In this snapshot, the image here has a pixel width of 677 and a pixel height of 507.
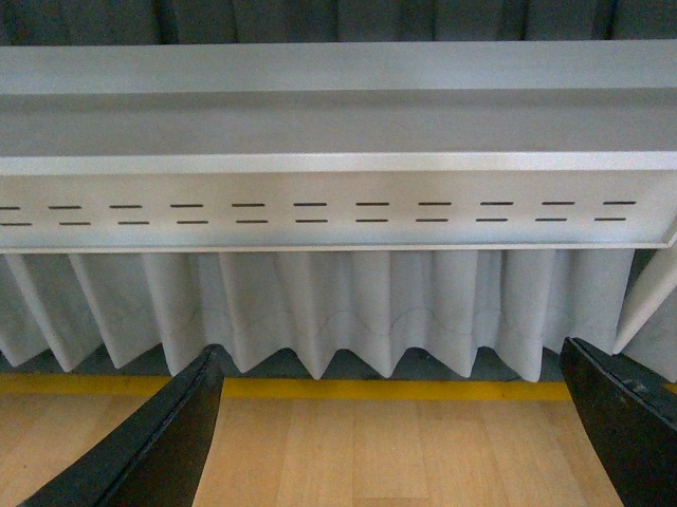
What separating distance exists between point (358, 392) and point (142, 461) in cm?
76.8

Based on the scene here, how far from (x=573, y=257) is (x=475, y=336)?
216 millimetres

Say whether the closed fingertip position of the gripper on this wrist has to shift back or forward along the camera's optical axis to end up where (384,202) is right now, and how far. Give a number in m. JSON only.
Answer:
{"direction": "forward", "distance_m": 0.489}

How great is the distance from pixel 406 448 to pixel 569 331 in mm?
366

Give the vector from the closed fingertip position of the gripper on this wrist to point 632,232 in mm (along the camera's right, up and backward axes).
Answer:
(407, 59, -490)

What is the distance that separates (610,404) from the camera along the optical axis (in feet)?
0.268

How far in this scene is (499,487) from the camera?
25.69 inches

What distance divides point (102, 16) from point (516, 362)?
0.815 meters

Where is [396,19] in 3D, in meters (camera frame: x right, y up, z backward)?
(0.076, 0.319, -0.556)

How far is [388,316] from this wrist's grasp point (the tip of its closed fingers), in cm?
66.7

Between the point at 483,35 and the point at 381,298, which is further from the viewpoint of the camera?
the point at 381,298

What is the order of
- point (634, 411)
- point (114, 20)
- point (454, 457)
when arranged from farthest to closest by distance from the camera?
point (454, 457), point (114, 20), point (634, 411)

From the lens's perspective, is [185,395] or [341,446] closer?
[185,395]

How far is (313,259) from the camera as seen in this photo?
72.3 centimetres

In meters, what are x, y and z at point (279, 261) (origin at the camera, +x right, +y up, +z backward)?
(-0.102, -0.005, -0.732)

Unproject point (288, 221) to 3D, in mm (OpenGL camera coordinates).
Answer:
(-74, 55, -620)

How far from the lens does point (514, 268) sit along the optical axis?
28.09 inches

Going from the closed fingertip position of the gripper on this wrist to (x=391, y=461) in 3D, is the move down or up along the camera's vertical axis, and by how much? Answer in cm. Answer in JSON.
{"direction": "down", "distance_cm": 31.4}

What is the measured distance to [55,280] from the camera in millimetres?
767

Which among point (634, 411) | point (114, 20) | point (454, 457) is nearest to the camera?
point (634, 411)

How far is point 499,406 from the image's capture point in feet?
2.518

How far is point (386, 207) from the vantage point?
59.6cm

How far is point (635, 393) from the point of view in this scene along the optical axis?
0.250 ft

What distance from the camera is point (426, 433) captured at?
731mm

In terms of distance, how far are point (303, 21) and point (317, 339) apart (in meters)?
0.498

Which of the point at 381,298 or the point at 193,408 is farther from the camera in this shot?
the point at 381,298

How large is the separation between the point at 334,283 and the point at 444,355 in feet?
0.786
